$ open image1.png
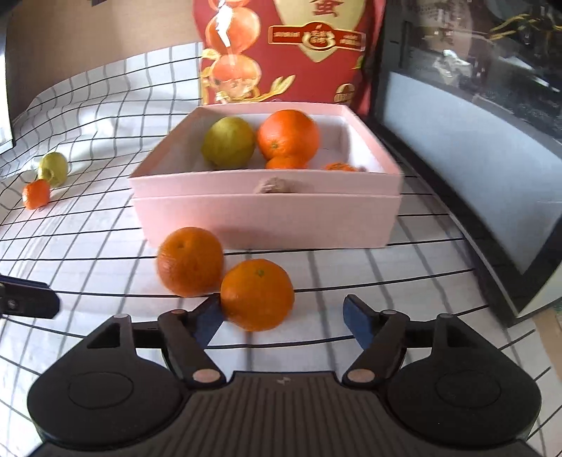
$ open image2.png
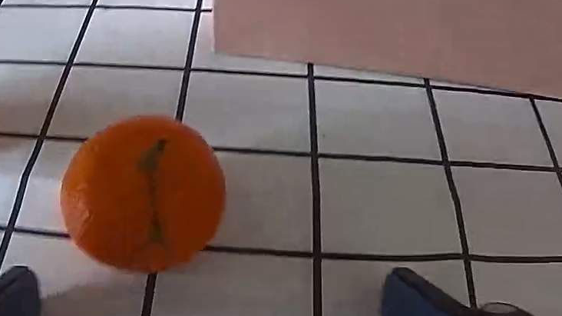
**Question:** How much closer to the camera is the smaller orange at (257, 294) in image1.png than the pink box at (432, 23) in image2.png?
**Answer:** 0.073 m

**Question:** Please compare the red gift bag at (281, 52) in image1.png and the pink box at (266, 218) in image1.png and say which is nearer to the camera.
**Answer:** the pink box

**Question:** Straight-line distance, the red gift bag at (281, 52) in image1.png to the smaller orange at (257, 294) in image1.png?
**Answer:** 0.294 m

